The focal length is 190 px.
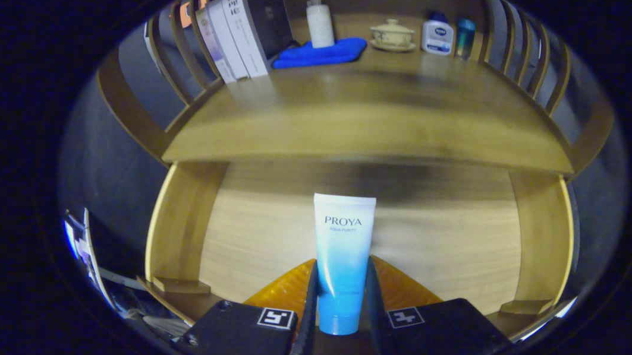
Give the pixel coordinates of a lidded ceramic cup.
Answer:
[392, 34]

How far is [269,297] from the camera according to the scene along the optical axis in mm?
73

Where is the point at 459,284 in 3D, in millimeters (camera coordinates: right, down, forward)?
(154, 139, 133)

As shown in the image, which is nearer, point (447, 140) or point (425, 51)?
point (447, 140)

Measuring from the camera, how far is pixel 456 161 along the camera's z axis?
99 millimetres

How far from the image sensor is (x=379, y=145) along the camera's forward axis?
0.12 m

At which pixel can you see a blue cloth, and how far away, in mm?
(323, 53), 209 mm

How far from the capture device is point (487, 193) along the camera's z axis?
0.592 ft

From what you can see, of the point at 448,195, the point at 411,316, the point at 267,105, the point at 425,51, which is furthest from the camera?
the point at 425,51

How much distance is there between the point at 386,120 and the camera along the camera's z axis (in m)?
0.13

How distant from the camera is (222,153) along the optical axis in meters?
0.15

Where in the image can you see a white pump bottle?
(320, 22)

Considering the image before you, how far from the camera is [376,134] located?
12.2cm

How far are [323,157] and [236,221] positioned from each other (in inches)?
7.61

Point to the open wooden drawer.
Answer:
[185,230]

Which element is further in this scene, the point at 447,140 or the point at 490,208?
the point at 490,208

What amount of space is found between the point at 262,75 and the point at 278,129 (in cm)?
17.0

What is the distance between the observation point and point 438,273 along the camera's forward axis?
15.0cm

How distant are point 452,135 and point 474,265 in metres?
0.18

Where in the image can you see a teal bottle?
(465, 37)

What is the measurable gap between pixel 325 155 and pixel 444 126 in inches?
3.70

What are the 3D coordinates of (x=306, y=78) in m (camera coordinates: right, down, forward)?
(-0.016, -0.133, 0.196)

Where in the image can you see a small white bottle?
(438, 35)
